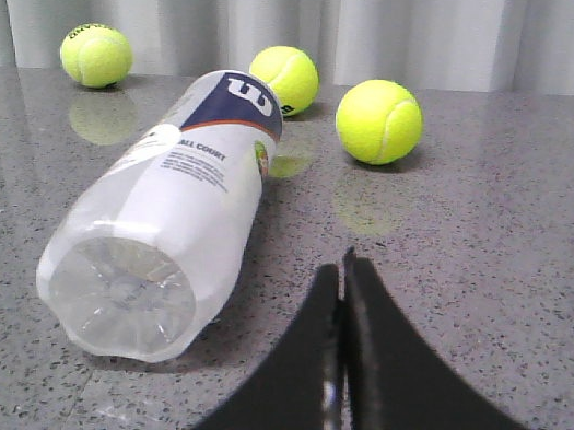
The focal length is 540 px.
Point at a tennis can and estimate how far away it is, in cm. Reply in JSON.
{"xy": [170, 222], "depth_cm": 20.4}
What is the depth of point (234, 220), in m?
0.24
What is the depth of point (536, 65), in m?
0.68
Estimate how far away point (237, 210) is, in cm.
24.8
